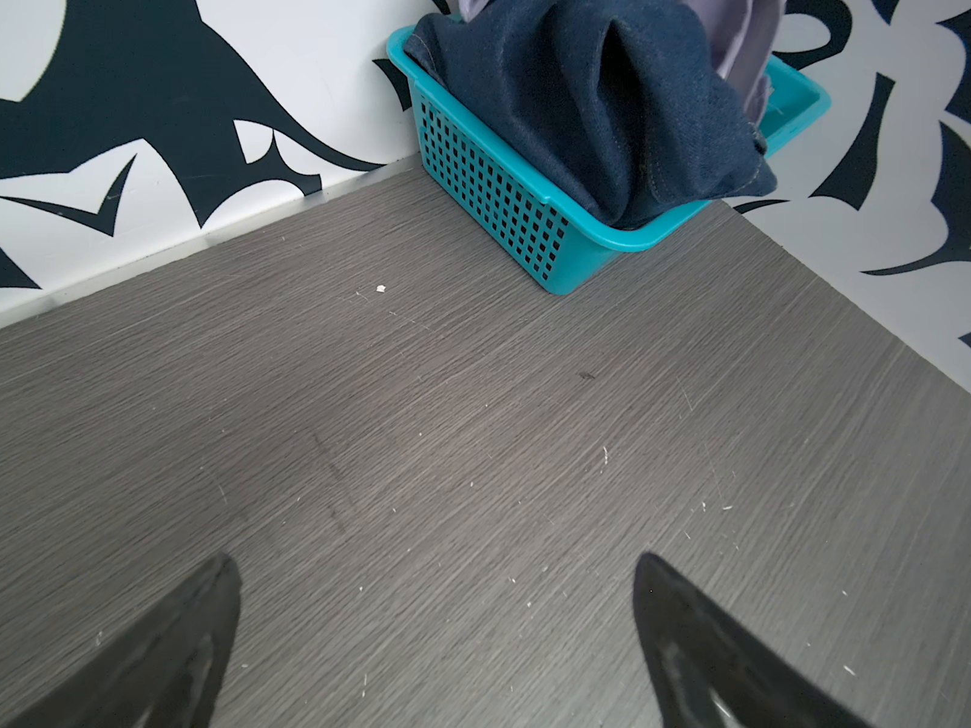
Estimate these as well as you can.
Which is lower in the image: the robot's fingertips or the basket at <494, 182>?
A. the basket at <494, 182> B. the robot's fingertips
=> B
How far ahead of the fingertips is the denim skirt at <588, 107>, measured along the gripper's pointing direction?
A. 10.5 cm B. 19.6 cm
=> B
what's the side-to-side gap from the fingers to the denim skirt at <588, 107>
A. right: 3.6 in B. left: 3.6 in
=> A
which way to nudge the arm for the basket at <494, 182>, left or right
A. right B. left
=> A
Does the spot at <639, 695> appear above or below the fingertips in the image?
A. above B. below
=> B
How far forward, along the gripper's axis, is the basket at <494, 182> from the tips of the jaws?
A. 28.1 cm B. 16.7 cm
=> A
